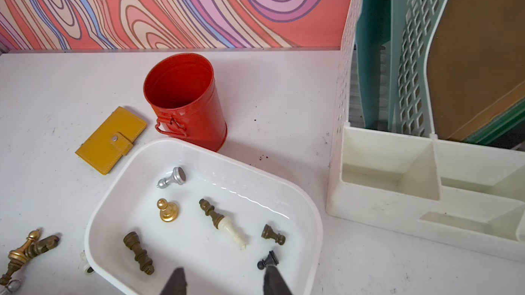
The brown pawn located at (132, 243) sits 27.6 centimeters from the gripper's fingertips.
